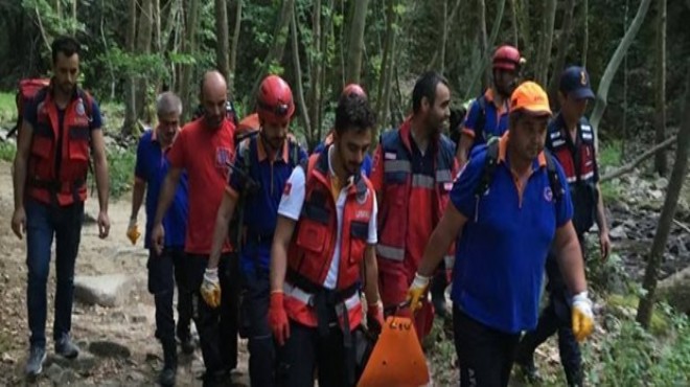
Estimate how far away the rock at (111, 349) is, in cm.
743.0
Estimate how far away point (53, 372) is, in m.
6.78
